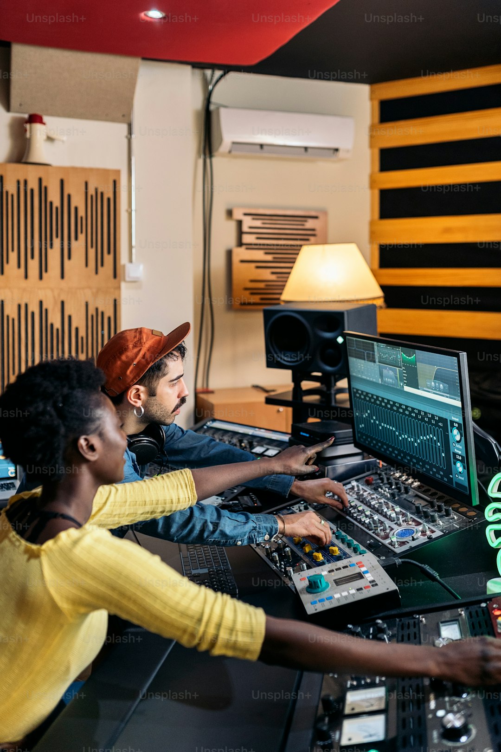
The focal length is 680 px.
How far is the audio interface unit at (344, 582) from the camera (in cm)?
132.8
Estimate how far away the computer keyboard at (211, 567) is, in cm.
163.7
